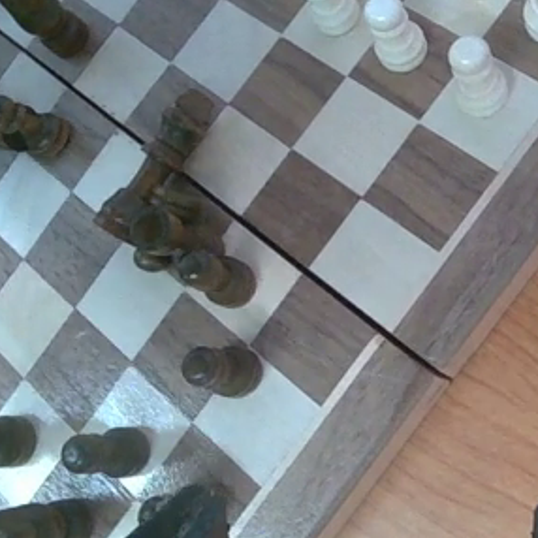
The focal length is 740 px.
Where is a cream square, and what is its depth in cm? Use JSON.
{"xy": [360, 130], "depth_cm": 23.5}
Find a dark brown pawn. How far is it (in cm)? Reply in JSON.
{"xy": [29, 531], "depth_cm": 20.9}
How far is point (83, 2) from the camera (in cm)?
28.2
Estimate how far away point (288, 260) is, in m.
0.235
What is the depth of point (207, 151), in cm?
25.0
